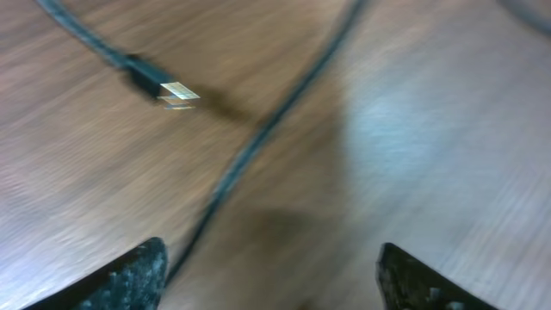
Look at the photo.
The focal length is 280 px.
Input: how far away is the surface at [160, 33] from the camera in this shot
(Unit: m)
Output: 0.188 meters
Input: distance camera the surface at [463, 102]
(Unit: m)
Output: 0.221 meters
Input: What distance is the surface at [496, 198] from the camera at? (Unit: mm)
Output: 201 millimeters
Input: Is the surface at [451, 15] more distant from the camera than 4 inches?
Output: Yep
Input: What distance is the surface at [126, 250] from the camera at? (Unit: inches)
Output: 5.8 inches
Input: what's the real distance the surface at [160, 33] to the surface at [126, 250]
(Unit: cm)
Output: 13.9 centimeters
